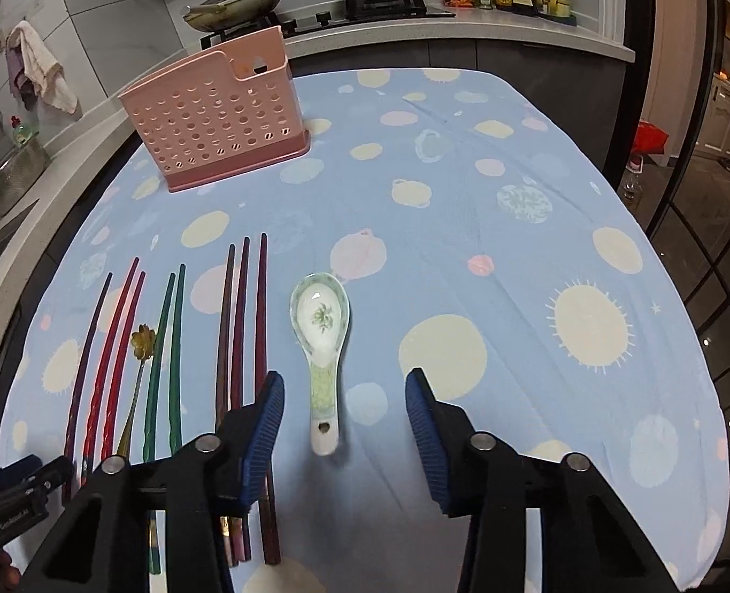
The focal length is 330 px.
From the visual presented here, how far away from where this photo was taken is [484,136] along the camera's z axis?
0.318 m

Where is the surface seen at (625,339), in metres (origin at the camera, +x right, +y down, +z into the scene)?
(0.175, 0.028, 0.169)

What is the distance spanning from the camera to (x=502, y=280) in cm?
20.9

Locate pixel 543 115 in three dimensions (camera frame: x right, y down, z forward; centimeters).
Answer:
(24.1, -23.9, 34.7)

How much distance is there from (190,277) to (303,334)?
4.96 inches

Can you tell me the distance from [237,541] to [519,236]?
0.897ft

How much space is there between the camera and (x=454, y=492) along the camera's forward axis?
0.065m

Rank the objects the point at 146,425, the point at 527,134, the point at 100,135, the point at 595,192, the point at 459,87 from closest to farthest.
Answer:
the point at 146,425, the point at 595,192, the point at 527,134, the point at 459,87, the point at 100,135

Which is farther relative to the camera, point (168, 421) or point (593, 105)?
point (593, 105)

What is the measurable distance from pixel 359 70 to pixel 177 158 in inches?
12.37

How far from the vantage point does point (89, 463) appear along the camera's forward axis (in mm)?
158

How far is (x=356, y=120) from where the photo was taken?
37.0 centimetres

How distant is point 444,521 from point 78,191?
0.653 meters

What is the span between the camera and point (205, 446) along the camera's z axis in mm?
72

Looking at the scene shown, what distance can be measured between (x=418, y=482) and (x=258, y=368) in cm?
11.6

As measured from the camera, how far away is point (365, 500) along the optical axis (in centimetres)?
14.3

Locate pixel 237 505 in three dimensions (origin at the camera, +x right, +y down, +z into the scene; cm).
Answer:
(-2.9, 4.8, 6.1)

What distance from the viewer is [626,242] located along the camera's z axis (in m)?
0.215

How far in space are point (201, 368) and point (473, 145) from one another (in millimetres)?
321

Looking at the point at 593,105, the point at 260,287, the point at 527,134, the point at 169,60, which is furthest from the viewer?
the point at 169,60

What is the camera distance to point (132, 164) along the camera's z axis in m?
0.440

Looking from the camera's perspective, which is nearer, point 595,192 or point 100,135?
point 595,192

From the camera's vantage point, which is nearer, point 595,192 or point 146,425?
point 146,425
